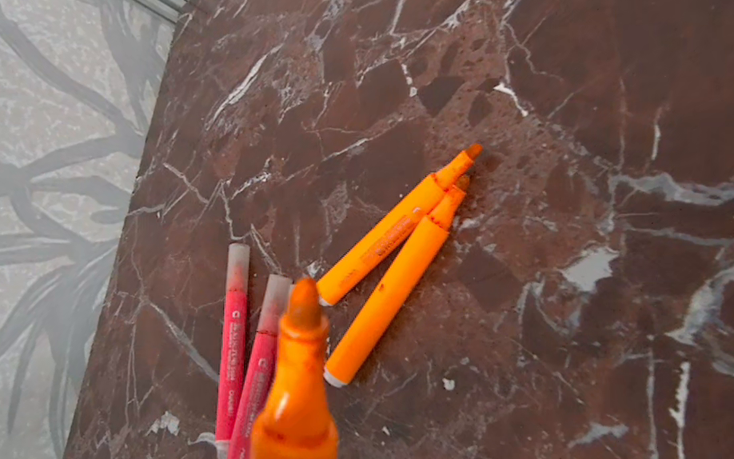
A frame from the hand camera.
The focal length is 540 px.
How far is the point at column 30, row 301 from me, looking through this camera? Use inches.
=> I'd estimate 23.6 inches.
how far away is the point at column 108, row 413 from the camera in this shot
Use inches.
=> Close to 19.8 inches.
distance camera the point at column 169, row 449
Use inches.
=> 16.1 inches.
